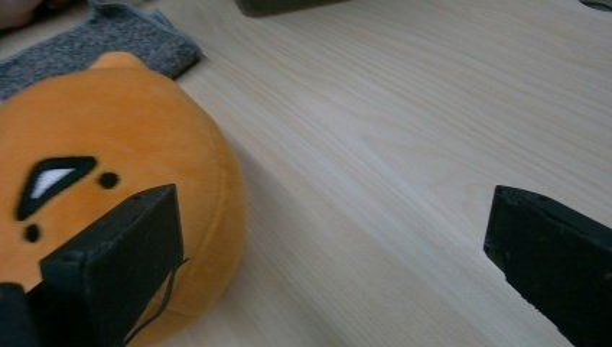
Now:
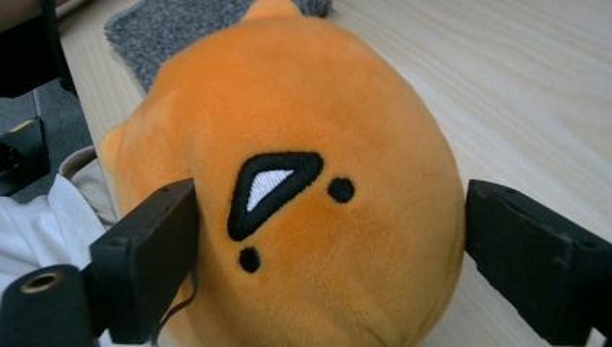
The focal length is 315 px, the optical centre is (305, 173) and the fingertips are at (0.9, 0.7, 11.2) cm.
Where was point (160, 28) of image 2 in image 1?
[44, 74]
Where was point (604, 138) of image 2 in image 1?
[387, 147]
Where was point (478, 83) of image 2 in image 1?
[308, 111]
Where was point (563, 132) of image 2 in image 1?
[362, 145]
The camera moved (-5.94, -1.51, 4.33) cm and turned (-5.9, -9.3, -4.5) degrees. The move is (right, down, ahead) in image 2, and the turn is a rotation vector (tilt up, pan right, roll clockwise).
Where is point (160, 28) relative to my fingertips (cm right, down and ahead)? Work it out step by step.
Same point in image 1: (44, 74)
Lens distortion: small
With the camera's turn undone = (44, 74) rotated by (5.9, 9.3, 4.5) degrees = (121, 33)
Parallax in x = 121 - 160 = -39 px
Pixels from centre = 121 - 305 = -184 px
Depth = (focal length * move right - pixels from centre * move ahead) / parallax = (315 * (-5.94) - (-184) * 4.33) / (-39) = (-1871.1 - (-796.72)) / (-39) = -1074.38 / (-39) = 27.5 cm
Right of the camera = (x - centre x) * depth / focal length = (160 - 305) * 27.5 / 315 = -12.7 cm
Down from the camera = (y - centre y) * depth / focal length = (28 - 173) * 27.5 / 315 = -12.7 cm
Offset = (right, down, depth) - fingertips = (-12.7, -12.7, 27.5) - (0.9, 0.7, 11.2) = (-13.6, -13.4, 16.3) cm
Would the fingertips close on that exact spot? no
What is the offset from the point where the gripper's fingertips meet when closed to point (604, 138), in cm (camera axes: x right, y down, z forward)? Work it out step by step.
Same point in image 1: (387, 147)
Lens distortion: small
With the camera's turn undone = (387, 147) rotated by (5.9, 9.3, 4.5) degrees = (449, 121)
Parallax in x = 449 - 604 = -155 px
Pixels from centre = 449 - 305 = 144 px
Depth = (focal length * move right - pixels from centre * move ahead) / parallax = (315 * (-5.94) - 144 * 4.33) / (-155) = (-1871.1 - 623.52) / (-155) = -2494.62 / (-155) = 16.1 cm
Right of the camera = (x - centre x) * depth / focal length = (604 - 305) * 16.1 / 315 = 15.3 cm
Down from the camera = (y - centre y) * depth / focal length = (138 - 173) * 16.1 / 315 = -1.8 cm
Offset = (right, down, depth) - fingertips = (15.3, -1.8, 16.1) - (0.9, 0.7, 11.2) = (14.4, -2.5, 4.9) cm
Would the fingertips close on that exact spot? no
